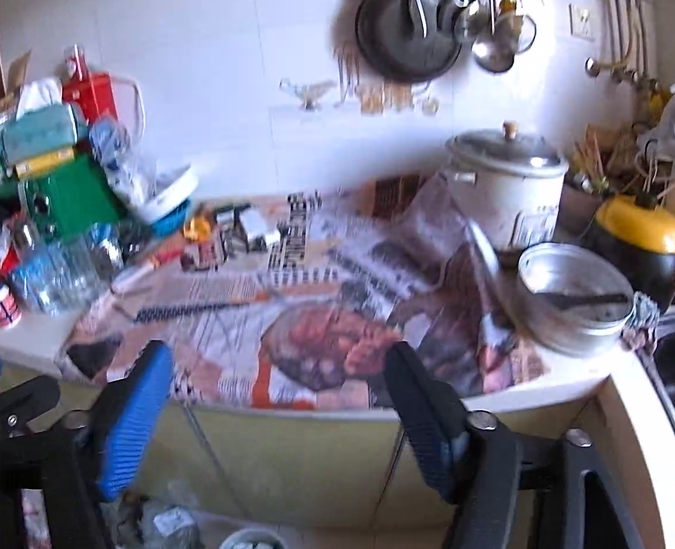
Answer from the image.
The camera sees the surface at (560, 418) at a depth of 465 millimetres.
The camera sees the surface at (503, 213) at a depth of 545 millimetres.
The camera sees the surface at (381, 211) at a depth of 811 millimetres.
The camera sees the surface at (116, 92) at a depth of 669 millimetres.
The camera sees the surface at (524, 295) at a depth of 486 millimetres.
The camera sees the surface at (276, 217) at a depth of 804 millimetres.
